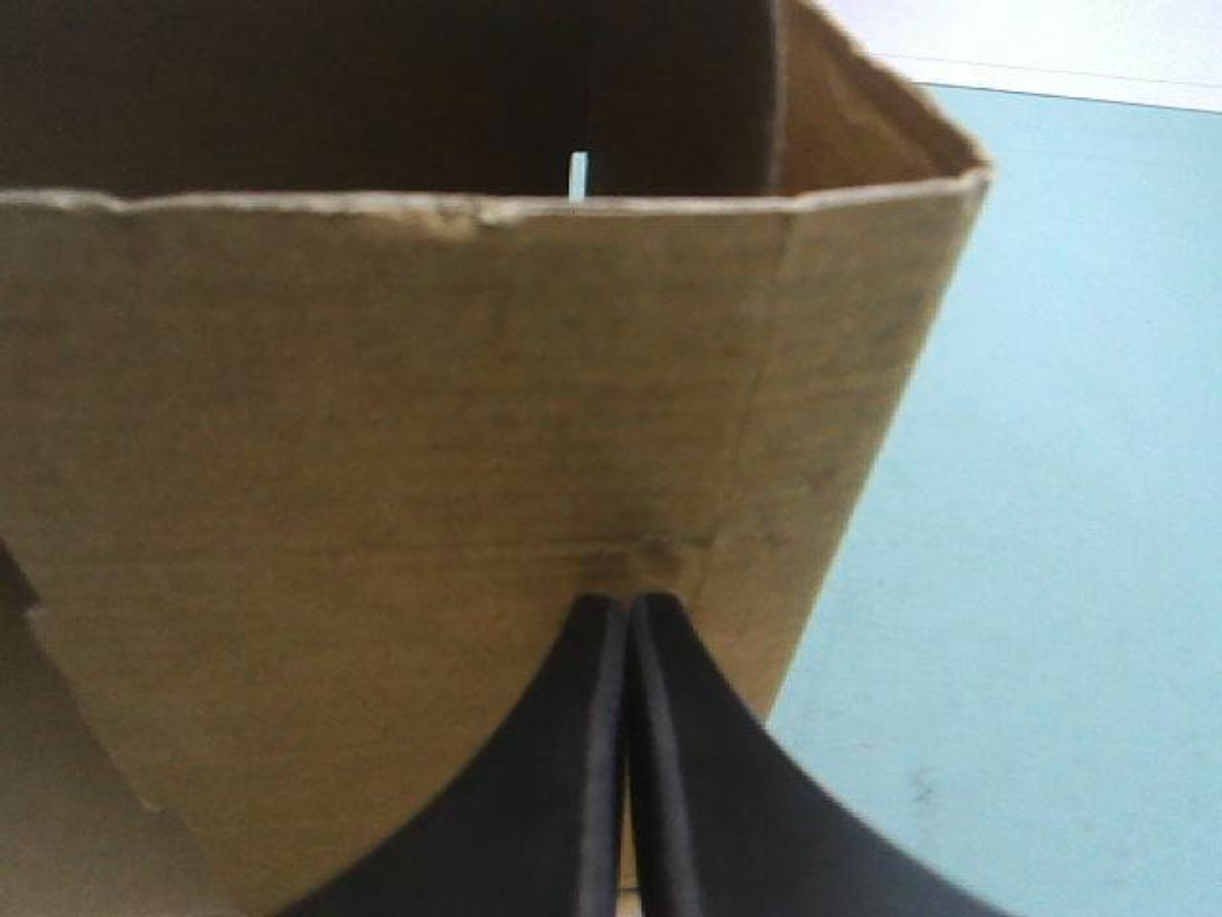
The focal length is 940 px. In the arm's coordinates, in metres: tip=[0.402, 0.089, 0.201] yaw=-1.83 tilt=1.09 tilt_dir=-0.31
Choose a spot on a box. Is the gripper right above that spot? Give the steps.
Box: at (354, 400)
Where the gripper would land: (619, 662)
Gap right in the picture ≈ -0.031 m
Gap up in the picture ≈ 0.002 m
Picture right, in the arm's axes = (cos(yaw), sin(yaw)) = (cos(-1.83), sin(-1.83)) = (-0.256, -0.967)
Picture up, in the arm's axes = (-sin(yaw), cos(yaw)) = (0.967, -0.256)
Move = gap right × picture right + gap up × picture up = -0.031 × (-0.256, -0.967) + 0.002 × (0.967, -0.256) = (0.010, 0.029) m
New position = tip + move = (0.402, 0.089) + (0.010, 0.029) = (0.412, 0.118) m
Distance to move = √(0.010² + 0.029²) = 0.031 m
Lined up (within 0.02 m)? 0.031 ≥ 0.02, so no
